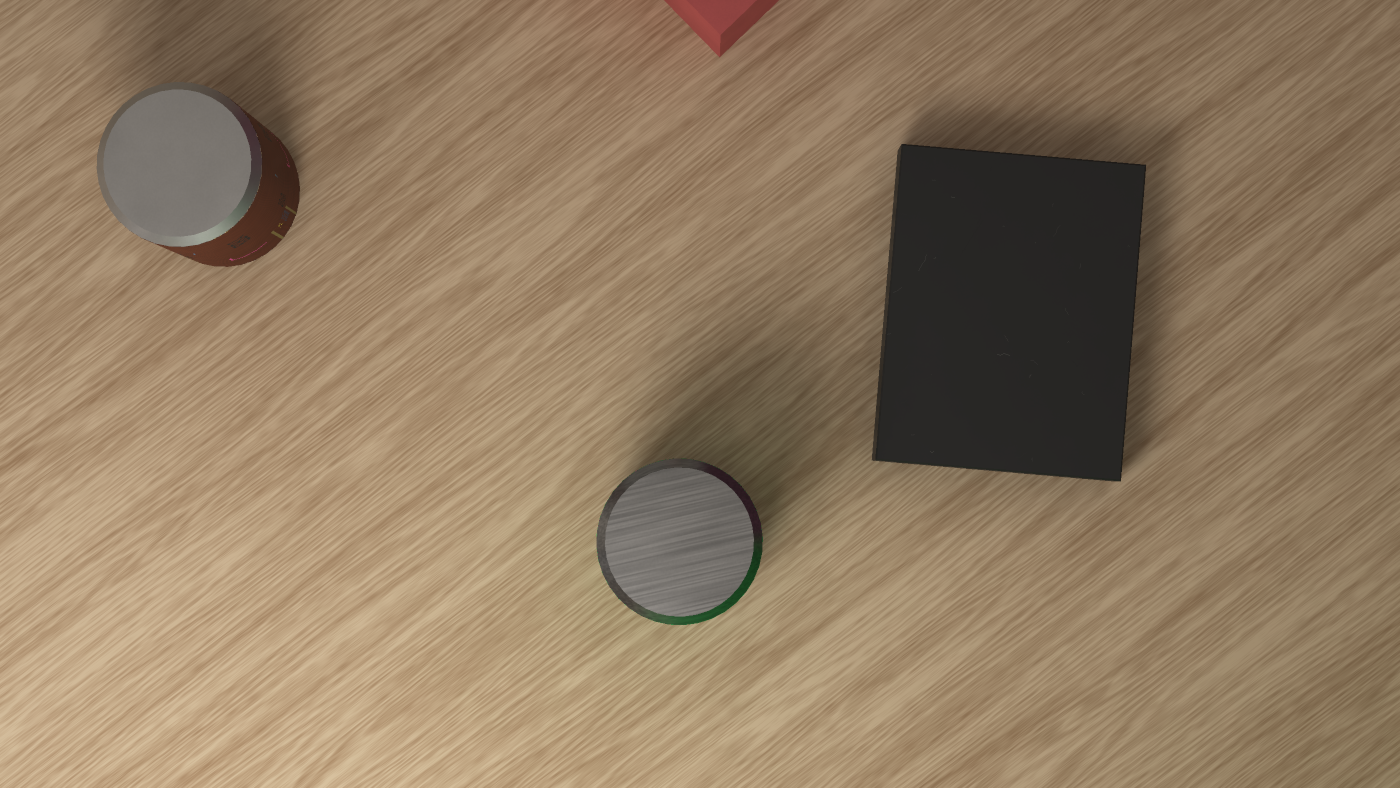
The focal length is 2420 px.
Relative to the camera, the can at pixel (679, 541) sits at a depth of 107 cm.
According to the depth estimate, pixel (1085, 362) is 116 cm from the camera.
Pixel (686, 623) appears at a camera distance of 107 cm.
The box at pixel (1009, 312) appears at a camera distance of 116 cm.
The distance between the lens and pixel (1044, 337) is 116 cm.
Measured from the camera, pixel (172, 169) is 108 cm away.
